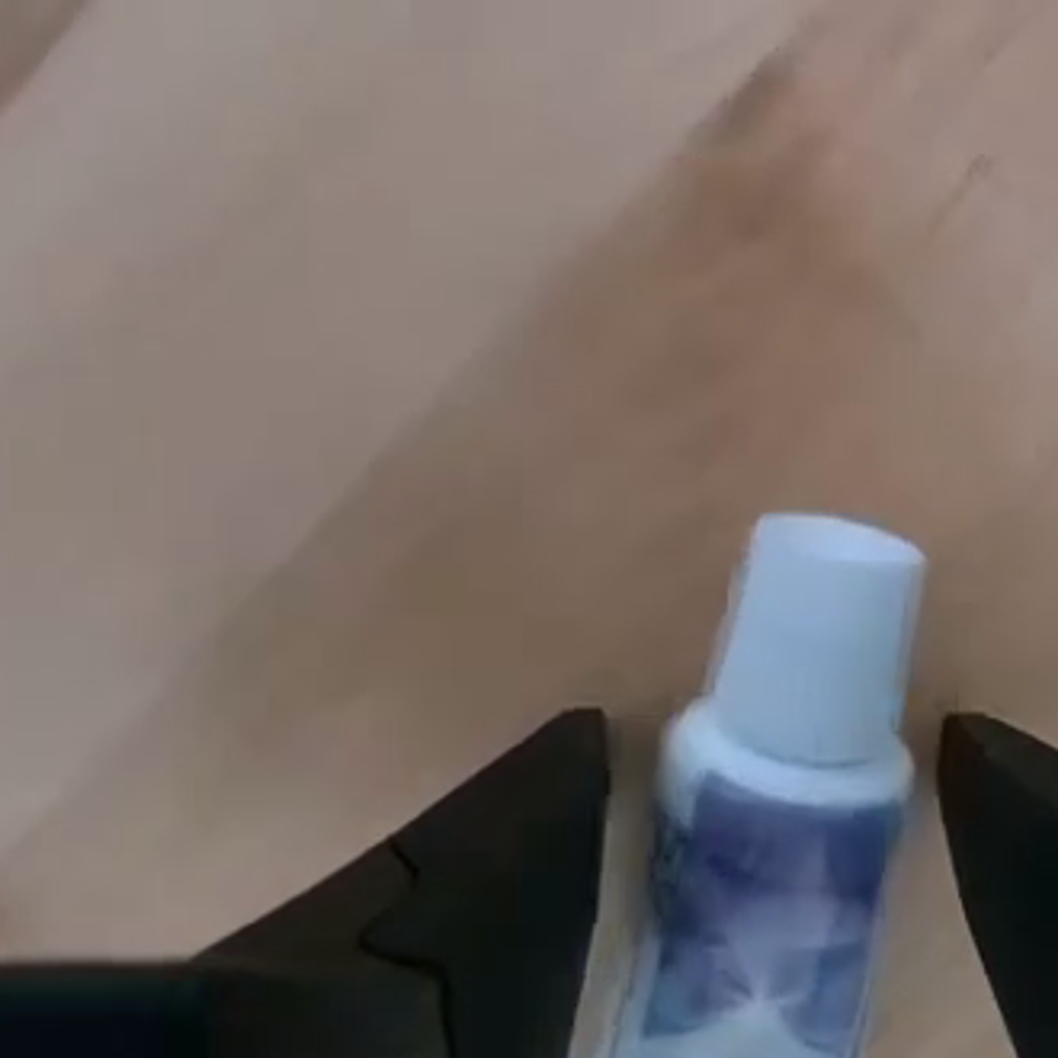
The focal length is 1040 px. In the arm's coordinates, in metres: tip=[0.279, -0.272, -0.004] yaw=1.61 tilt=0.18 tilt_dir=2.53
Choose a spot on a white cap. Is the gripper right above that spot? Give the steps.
White cap: pixel (812, 626)
Going straight down, the gripper lands at: (780, 767)
Gap right in the picture ≈ 0.002 m
Gap up in the picture ≈ 0.016 m
Picture right, in the arm's axes = (cos(yaw), sin(yaw)) = (cos(1.61), sin(1.61)) = (-0.039, 0.999)
Picture up, in the arm's axes = (-sin(yaw), cos(yaw)) = (-0.999, -0.039)
Move = gap right × picture right + gap up × picture up = 0.002 × (-0.039, 0.999) + 0.016 × (-0.999, -0.039) = (-0.016, 0.001) m
New position = tip + move = (0.279, -0.272) + (-0.016, 0.001) = (0.263, -0.271) m
Length of the move = √((-0.016)² + 0.001²) = 0.016 m
Lined up (within 0.02 m)? 0.016 < 0.02, so yes
